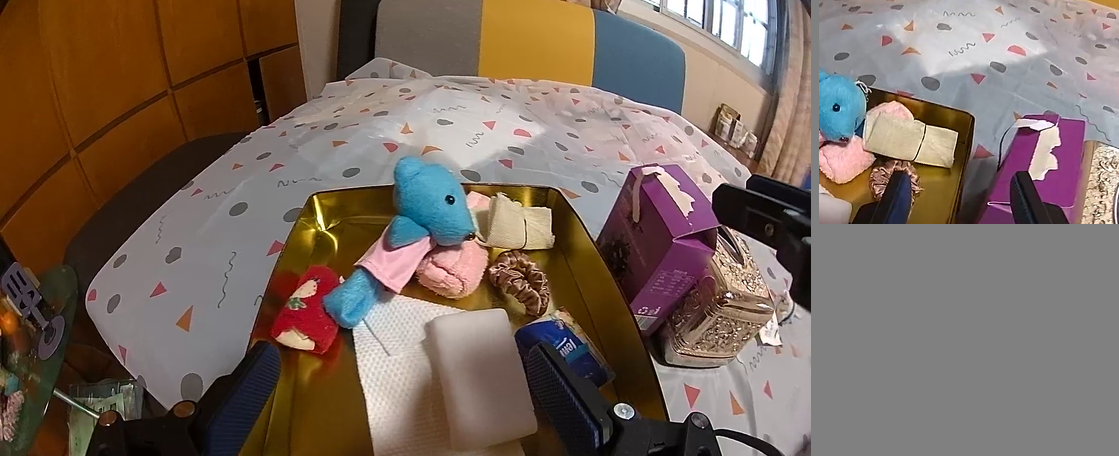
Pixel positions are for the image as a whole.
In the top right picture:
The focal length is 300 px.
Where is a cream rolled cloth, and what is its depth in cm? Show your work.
Position in the image: (908, 138)
Opposite edges: (905, 160), (914, 120)
Apparent span = sqrt((914 - 905)**2 + (160 - 120)**2) = 41 px
Actual span ~ 4.6 cm
Depth = focal length * actual span / apparent span = 300 * 4.6 / 41 = 33.7 cm
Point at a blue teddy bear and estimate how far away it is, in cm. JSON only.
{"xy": [830, 109], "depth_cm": 27.6}
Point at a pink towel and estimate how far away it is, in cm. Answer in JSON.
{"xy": [845, 160], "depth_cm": 28.7}
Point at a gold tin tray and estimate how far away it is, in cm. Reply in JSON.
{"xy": [947, 177], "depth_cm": 33.9}
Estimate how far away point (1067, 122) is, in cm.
24.4
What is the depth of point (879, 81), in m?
0.45
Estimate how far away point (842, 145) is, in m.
0.30
